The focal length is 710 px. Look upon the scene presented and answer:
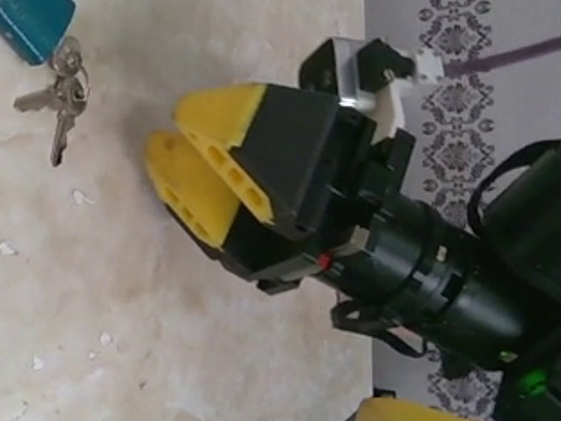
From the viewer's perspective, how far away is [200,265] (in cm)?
43.0

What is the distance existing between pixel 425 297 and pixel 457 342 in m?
0.031

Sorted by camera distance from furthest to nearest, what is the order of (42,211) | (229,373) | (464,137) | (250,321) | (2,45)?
(464,137)
(250,321)
(229,373)
(42,211)
(2,45)

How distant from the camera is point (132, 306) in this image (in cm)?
36.8

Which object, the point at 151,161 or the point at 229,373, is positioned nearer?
the point at 151,161

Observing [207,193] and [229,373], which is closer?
[207,193]

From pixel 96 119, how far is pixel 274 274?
11.4cm

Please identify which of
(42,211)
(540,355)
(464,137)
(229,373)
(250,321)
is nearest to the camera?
(42,211)

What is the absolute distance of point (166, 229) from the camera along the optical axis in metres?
0.396

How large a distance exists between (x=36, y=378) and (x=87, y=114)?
125 mm

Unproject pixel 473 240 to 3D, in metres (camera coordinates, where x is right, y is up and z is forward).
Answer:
(0.086, -0.013, 0.338)

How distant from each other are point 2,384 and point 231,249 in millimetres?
124

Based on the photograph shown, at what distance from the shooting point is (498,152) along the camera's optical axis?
0.743m

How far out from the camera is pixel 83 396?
1.091 ft

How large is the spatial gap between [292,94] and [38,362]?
0.528 ft

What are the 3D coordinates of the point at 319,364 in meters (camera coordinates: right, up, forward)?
(0.030, -0.127, 0.606)

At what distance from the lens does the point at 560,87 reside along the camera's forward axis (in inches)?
28.22

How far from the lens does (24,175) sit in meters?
0.294

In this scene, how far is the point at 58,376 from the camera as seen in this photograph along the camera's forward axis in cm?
31.6

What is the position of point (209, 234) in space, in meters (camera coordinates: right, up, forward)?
(-0.035, -0.012, 0.348)

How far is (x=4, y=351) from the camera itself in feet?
0.935

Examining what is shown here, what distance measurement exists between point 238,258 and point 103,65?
11.7 centimetres

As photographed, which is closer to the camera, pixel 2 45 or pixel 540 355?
pixel 2 45
